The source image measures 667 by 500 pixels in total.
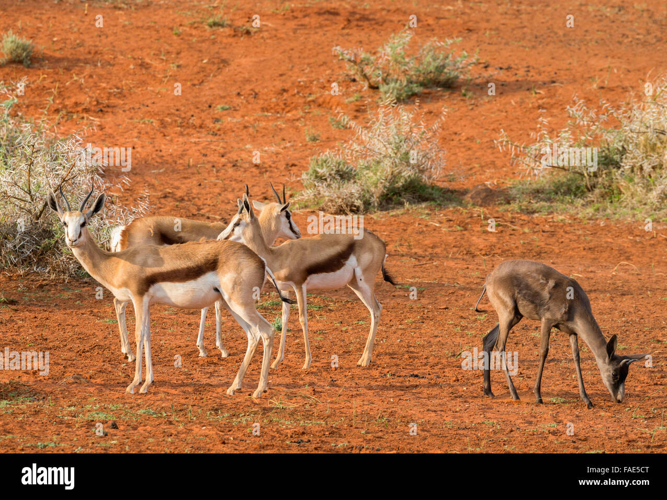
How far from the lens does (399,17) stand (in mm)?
24417

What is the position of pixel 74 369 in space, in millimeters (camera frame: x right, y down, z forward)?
(-2622, 1208, 7733)

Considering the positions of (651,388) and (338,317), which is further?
(338,317)

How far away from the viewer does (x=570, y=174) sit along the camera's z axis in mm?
15465

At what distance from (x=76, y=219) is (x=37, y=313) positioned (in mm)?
3059

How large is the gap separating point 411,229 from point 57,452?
8.99 metres

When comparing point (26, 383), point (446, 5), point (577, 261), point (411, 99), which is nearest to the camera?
point (26, 383)

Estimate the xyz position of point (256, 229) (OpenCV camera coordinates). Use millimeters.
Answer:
(-845, -226, 8346)

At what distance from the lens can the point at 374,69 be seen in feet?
64.8

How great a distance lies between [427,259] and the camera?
12.4m

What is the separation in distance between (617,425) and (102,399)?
4.54 metres

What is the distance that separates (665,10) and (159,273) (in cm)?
2529

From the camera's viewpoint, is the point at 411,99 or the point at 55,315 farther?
the point at 411,99

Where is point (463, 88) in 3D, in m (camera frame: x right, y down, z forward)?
(3.44, -4.28, 20.19)

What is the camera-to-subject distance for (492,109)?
18975mm

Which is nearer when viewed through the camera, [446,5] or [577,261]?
[577,261]

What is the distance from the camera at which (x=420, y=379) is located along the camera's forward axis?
7.84 m

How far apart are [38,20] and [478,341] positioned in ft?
61.6

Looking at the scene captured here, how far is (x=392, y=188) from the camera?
14.9 meters

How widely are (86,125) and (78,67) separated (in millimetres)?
3542

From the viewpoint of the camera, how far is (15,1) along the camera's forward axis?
77.7ft

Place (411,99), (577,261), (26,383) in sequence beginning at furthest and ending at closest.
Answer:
(411,99) > (577,261) > (26,383)

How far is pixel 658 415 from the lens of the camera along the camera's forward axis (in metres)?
6.89
